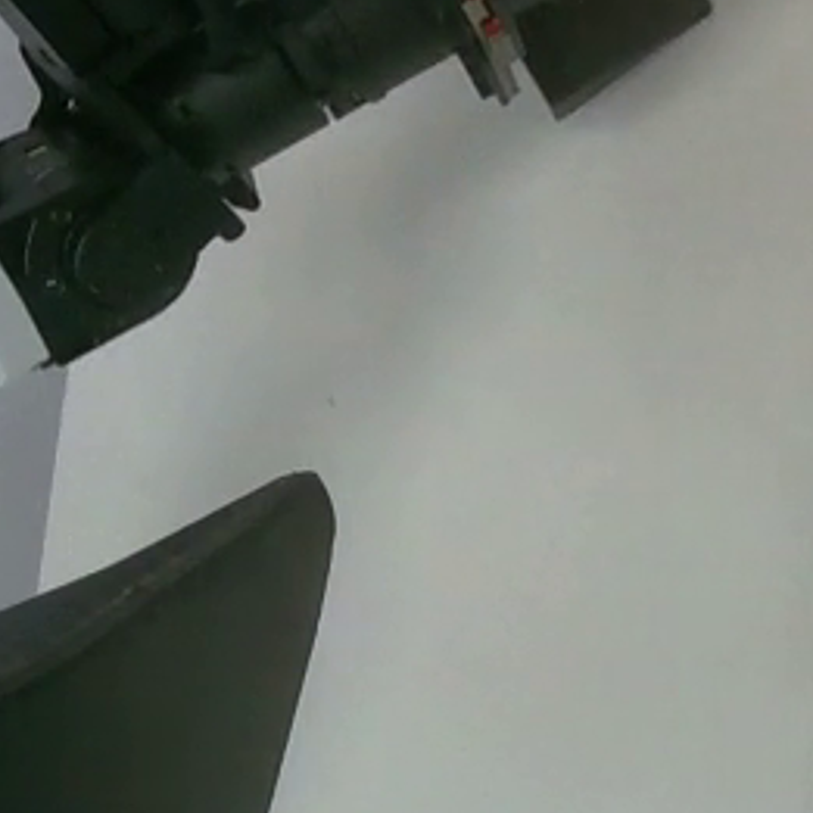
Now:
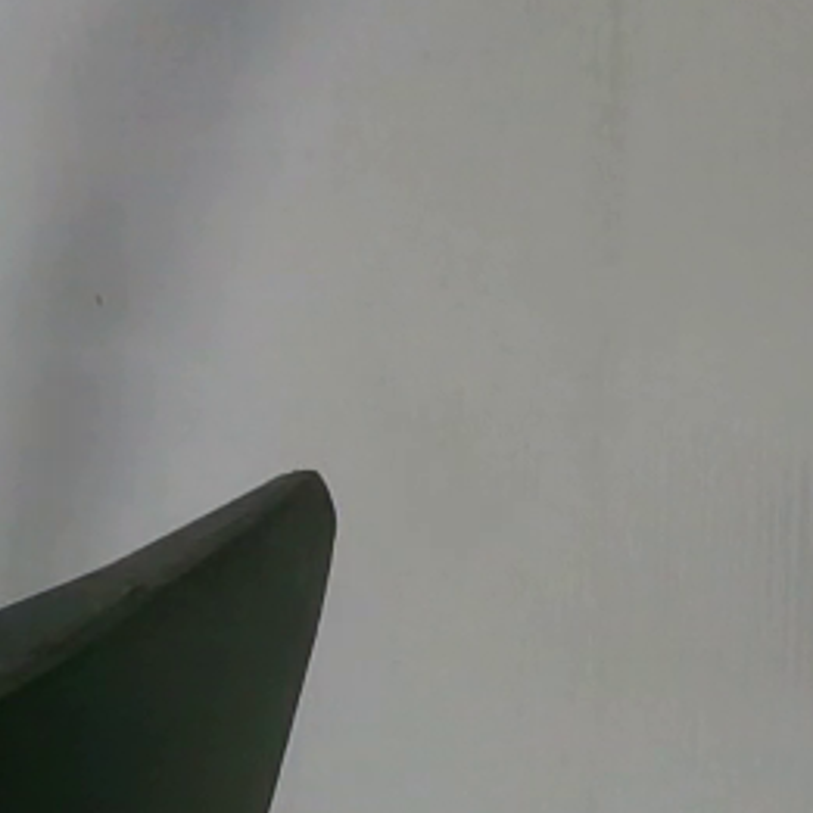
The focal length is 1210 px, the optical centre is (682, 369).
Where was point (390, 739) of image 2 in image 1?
out of view
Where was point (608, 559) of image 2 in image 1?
[807, 711]
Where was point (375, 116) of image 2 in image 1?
[597, 243]
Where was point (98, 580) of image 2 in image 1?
on the gripper
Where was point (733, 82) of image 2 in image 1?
out of view
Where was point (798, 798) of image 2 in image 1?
out of view
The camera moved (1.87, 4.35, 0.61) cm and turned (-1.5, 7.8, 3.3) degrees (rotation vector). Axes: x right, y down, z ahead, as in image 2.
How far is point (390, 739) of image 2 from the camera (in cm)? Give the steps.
Same point in image 1: out of view, so can't triangulate
Depth by eye ≈ 48.3 cm
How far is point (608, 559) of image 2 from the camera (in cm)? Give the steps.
Same point in image 1: (807, 711)
Lens distortion: small
Corrected for the turn = (807, 711) rotated by (1.5, -7.8, -3.3) degrees = (660, 672)
Parallax in y = 672 - 559 = 113 px
Pixels from centre = 672 - 369 = 303 px
Depth = (focal length * move down - pixels from centre * move ahead) / parallax = (1210 * 4.35 - 303 * 0.61) / 113 = (5263.5 - 184.83) / 113 = 5078.67 / 113 = 44.9 cm
